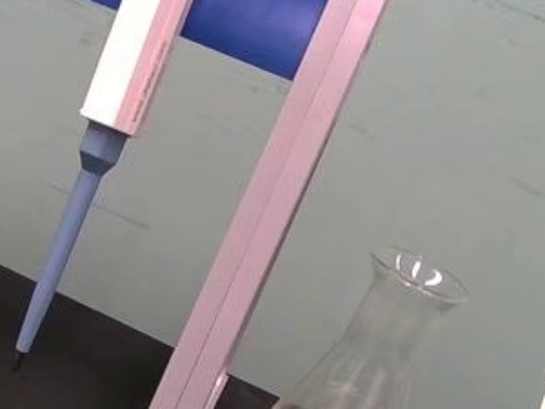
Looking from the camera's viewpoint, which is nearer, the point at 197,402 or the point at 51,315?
the point at 197,402

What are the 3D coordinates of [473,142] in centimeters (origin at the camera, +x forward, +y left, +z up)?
(69.4, -17.8, 5.3)

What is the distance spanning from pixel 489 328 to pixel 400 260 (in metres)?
0.436

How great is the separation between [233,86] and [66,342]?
0.360 metres

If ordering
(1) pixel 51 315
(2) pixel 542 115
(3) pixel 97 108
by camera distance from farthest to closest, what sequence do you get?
(2) pixel 542 115 > (1) pixel 51 315 > (3) pixel 97 108

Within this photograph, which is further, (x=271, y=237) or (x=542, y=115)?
(x=542, y=115)

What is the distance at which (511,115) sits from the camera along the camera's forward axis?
0.684 meters

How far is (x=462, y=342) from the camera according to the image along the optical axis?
73.5cm

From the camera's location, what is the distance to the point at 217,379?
0.295m

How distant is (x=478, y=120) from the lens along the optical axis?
0.689 metres

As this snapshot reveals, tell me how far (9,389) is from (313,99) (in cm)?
22.4

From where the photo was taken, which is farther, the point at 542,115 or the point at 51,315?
the point at 542,115

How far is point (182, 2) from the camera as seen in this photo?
0.282 m

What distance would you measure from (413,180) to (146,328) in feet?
1.069

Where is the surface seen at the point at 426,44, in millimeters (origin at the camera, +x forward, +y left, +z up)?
(683, -132, 139)

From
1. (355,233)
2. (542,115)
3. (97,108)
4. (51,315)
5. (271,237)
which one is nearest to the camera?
(97,108)

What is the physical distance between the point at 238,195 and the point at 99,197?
157mm

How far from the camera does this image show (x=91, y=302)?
0.801 meters

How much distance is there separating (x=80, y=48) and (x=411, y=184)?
35.6 centimetres

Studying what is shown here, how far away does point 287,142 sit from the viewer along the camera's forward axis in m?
0.294

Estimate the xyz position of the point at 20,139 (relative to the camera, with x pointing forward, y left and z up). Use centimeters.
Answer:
(77.0, 27.7, 7.3)

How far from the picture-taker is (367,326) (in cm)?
31.6

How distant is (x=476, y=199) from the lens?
704 mm
